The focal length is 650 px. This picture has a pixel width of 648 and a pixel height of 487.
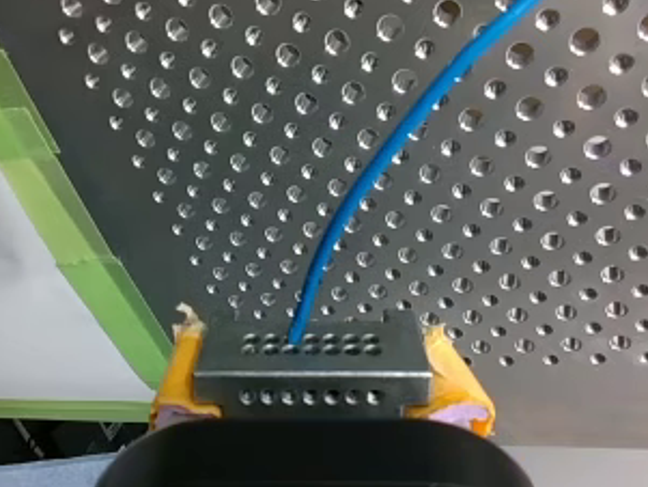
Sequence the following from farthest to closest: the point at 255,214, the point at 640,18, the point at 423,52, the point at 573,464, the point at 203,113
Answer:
1. the point at 573,464
2. the point at 255,214
3. the point at 203,113
4. the point at 423,52
5. the point at 640,18

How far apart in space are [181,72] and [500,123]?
0.415 feet

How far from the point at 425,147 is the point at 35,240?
22.6 centimetres

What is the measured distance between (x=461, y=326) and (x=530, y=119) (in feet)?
0.366

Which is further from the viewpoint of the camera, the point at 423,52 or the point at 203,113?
the point at 203,113

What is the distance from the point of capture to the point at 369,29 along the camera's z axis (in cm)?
23.2

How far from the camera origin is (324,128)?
26.2cm

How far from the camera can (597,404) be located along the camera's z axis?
1.052 feet

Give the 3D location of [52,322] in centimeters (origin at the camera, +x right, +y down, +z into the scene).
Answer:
(-17.2, 5.0, 40.4)

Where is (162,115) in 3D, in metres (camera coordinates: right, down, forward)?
(-0.070, -0.055, 0.279)

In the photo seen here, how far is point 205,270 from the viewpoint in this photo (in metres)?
0.334

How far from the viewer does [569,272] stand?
27.5 cm

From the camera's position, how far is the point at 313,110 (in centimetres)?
25.9

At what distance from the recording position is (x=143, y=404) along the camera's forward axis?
1.465ft

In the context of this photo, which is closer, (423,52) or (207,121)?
(423,52)

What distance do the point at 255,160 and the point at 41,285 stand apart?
181 mm

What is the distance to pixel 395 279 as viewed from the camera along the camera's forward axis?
304 millimetres

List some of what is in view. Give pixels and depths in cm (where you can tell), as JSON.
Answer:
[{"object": "worktop", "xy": [593, 307], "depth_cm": 28.4}, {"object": "blue cable", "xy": [392, 145]}]
